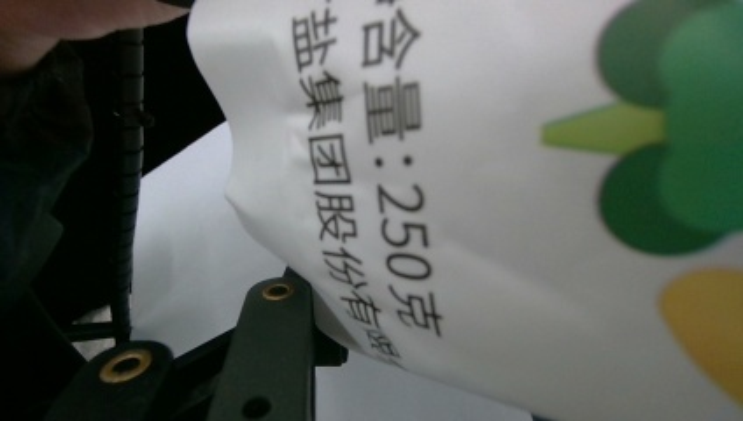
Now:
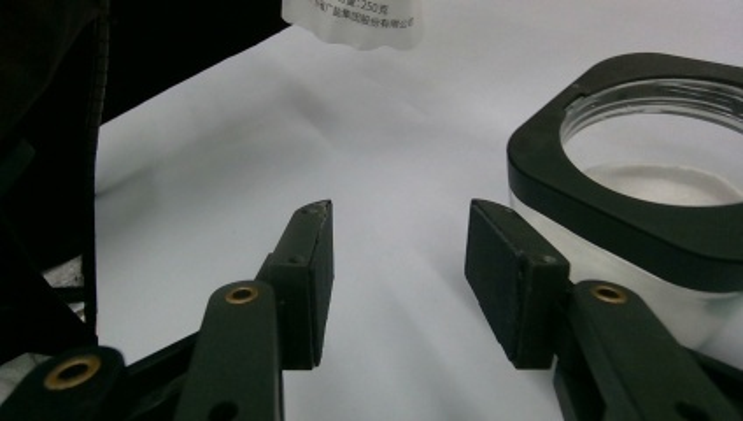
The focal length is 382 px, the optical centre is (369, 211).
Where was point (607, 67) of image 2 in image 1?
out of view
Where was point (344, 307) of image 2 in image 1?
out of view
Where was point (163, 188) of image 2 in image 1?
[208, 264]
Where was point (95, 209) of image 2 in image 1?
[131, 291]
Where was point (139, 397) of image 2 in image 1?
on the gripper
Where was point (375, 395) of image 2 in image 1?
out of view
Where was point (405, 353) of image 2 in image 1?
out of view
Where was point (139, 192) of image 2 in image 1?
[180, 268]
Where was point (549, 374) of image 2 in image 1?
out of view
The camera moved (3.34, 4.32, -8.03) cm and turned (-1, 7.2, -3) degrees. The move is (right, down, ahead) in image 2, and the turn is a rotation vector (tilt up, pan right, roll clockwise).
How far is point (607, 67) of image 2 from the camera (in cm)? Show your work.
Match in image 1: out of view, so can't triangulate
Depth ≈ 13.5 cm
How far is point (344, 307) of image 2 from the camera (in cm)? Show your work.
Match in image 1: out of view, so can't triangulate
Depth ≈ 19.6 cm
